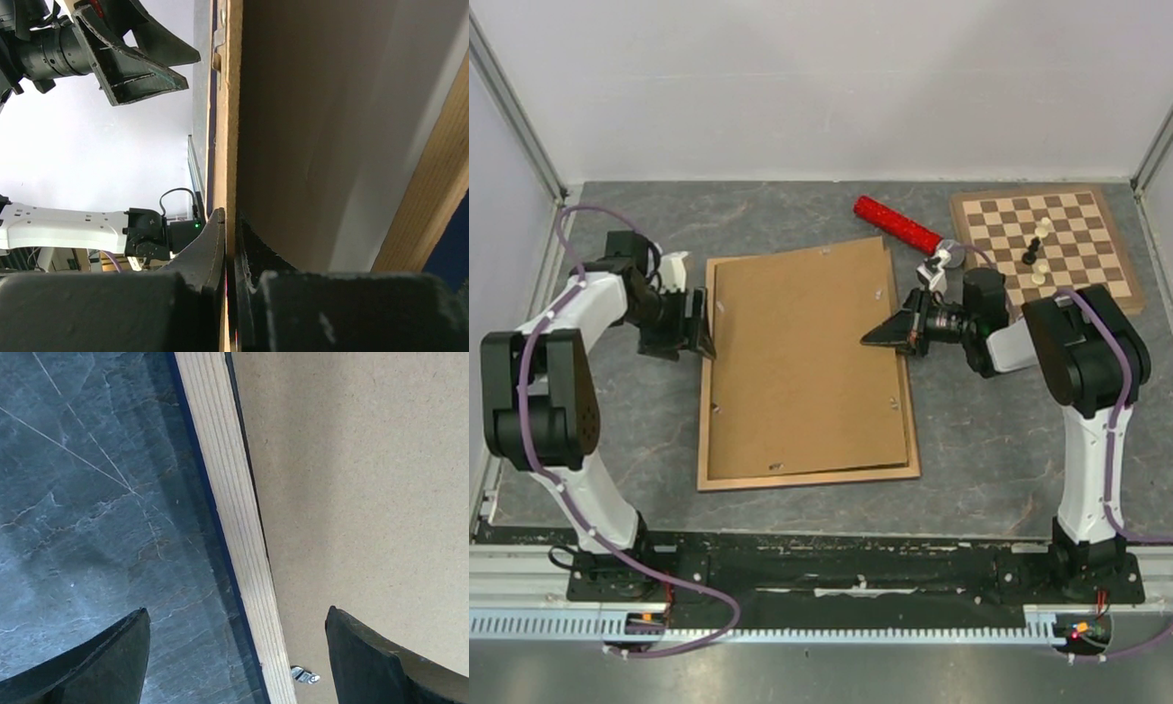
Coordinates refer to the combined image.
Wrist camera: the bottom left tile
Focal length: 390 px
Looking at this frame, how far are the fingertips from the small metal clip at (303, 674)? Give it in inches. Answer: Straight-line range from the fingertips to the small metal clip at (303, 674): 3.5 inches.
